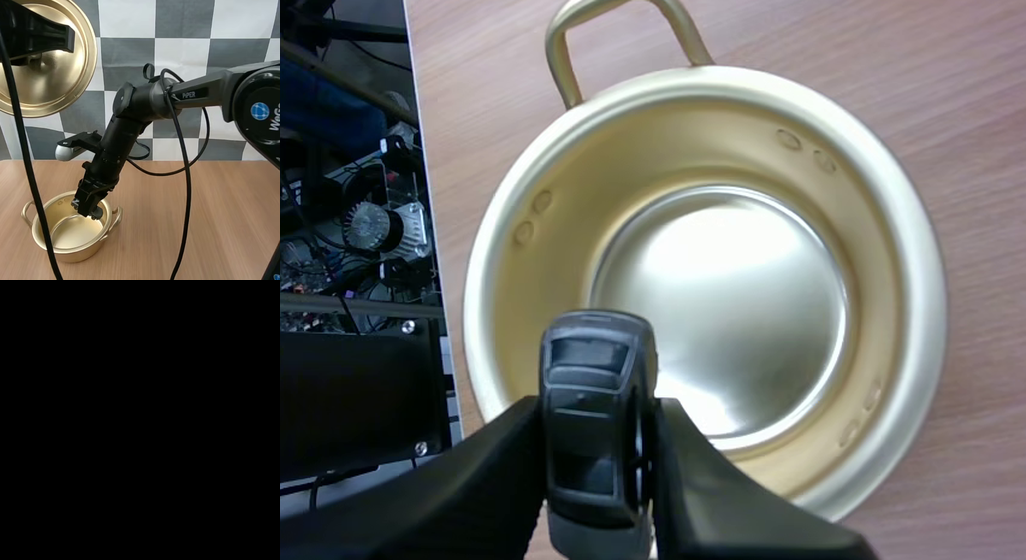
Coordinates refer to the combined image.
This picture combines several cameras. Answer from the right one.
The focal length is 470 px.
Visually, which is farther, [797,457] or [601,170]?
[601,170]

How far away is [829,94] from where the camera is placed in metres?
0.22

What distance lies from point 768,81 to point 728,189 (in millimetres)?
67

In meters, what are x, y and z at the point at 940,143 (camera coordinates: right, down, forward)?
(0.126, -0.060, 0.203)

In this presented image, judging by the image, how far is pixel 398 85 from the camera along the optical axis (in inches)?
49.86

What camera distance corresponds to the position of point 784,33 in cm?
23.2

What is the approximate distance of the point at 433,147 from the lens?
29.5 centimetres

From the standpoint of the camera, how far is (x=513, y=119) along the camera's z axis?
277mm

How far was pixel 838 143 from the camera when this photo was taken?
0.500 ft

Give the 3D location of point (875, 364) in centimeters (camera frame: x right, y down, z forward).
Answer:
(7.1, 2.7, 14.7)

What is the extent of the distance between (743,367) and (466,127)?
219 mm

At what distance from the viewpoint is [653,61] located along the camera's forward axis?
253 mm

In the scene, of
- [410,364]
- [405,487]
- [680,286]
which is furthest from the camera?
[410,364]

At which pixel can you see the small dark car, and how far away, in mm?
(592, 416), 101 mm

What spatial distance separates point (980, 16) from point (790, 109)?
0.398 feet

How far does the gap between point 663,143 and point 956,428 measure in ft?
0.56

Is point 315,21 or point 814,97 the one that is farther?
point 315,21

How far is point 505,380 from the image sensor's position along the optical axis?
7.24 inches
